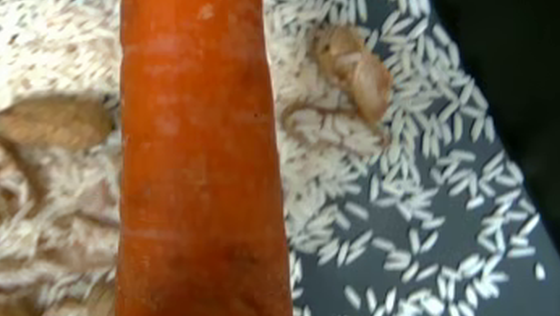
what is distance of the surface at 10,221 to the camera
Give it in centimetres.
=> 13.3
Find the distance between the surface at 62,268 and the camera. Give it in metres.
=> 0.136
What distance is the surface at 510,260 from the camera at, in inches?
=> 6.0
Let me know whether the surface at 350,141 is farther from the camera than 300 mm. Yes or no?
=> no
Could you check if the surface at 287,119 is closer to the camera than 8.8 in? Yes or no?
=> yes
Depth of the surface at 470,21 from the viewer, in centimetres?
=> 13.5
